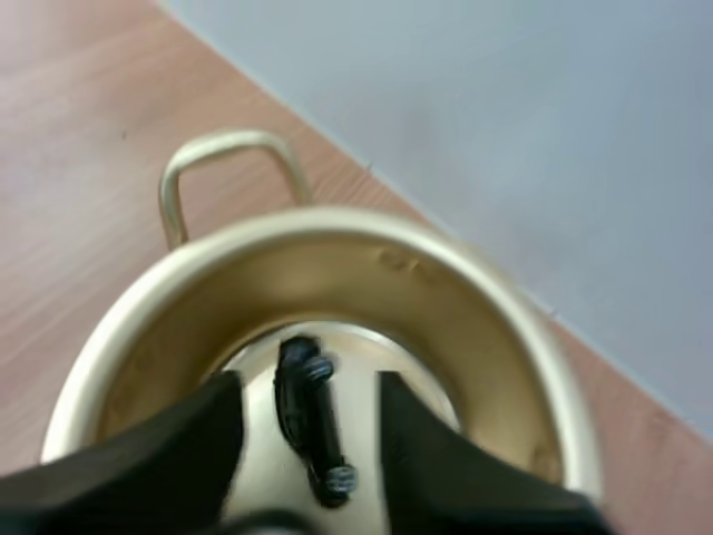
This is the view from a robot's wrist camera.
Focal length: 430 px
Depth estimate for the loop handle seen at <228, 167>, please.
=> Around 0.261m.
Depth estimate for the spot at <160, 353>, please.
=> Around 0.150m.
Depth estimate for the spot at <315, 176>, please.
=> Around 0.267m.
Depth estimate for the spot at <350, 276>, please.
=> Around 0.175m.
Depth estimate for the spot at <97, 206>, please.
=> Around 0.237m.
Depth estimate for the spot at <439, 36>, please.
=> Around 0.183m.
